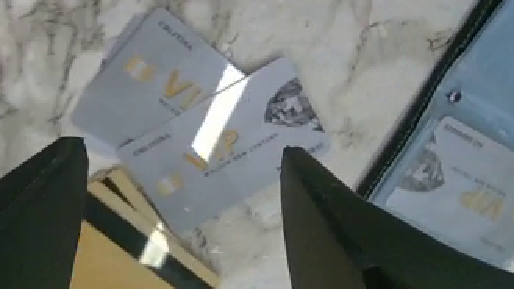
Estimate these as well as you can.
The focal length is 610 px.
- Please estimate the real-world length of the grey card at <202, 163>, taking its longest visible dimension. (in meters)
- Around 0.086m, longest side.
